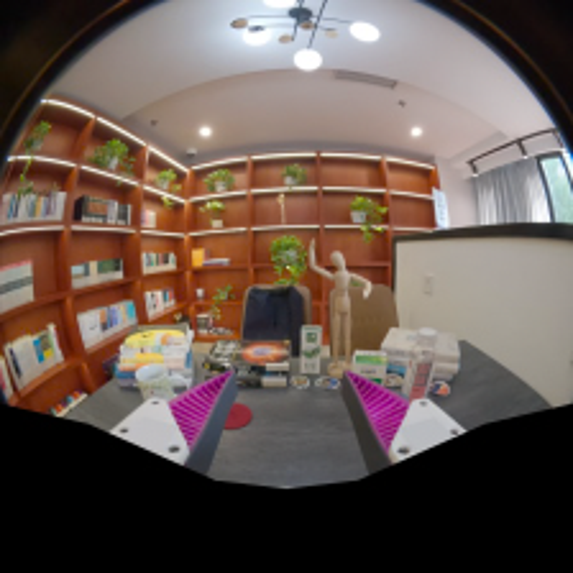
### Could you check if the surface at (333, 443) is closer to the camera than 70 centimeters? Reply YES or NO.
YES

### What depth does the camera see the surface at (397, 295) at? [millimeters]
About 1319 millimeters from the camera.

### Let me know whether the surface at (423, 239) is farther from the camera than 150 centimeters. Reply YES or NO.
NO

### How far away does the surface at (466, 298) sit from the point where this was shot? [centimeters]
Estimated at 62.0 centimeters.

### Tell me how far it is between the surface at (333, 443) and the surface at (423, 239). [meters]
~1.026 meters

